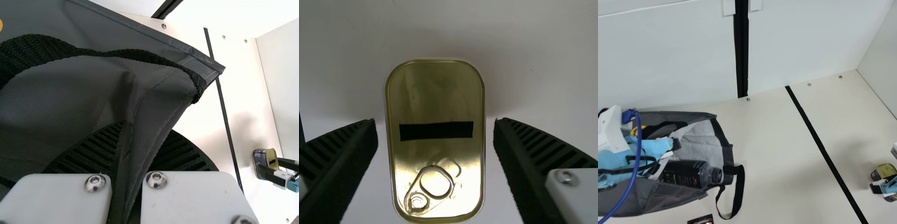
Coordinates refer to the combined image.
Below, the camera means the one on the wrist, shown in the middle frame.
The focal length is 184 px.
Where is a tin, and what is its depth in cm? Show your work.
Pixel: (434, 93)
Endpoints: (387, 142), (484, 140)
Apparent size = sqrt((484 - 387)^2 + (142 - 140)^2) = 97 px
True size ≈ 5.8 cm
Distance = focal length * true size / apparent size = 184 * 5.8 / 97 = 11.0 cm
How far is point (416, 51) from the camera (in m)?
0.144
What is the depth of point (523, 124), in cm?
10.4
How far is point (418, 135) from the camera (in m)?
0.108
